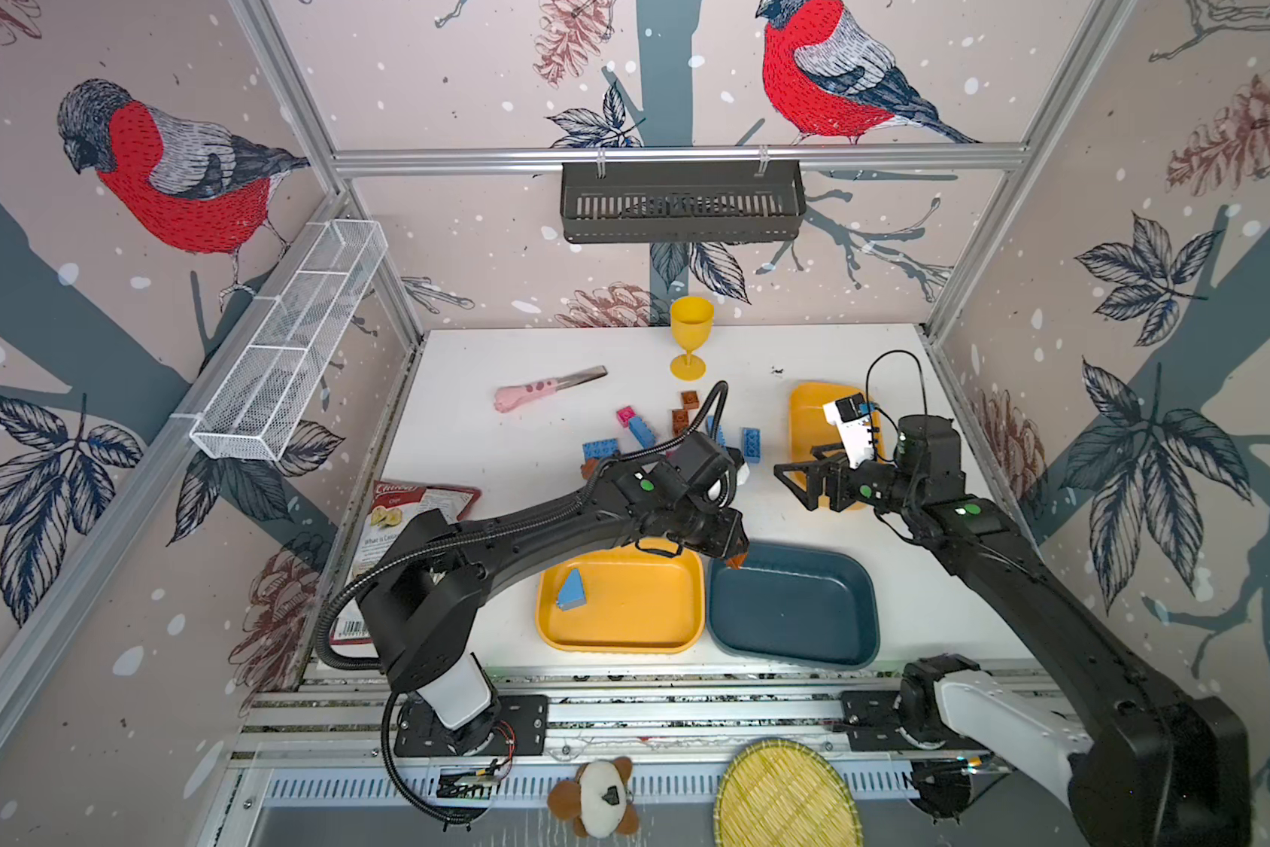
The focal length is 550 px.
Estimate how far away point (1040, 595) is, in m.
0.498
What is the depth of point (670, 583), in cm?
87.5
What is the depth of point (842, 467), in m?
0.701
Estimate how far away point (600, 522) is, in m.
0.547
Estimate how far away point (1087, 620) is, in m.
0.471
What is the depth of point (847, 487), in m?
0.716
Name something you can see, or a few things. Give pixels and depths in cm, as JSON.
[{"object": "blue lego brick slanted", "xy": [572, 595], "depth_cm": 84.4}, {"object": "yellow plastic goblet", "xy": [689, 367], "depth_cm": 118.1}]
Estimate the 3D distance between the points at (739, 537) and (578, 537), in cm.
31.4
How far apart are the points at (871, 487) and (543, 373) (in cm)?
71.4
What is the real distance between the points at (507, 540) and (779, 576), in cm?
55.3
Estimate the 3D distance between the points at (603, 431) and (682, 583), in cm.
33.4
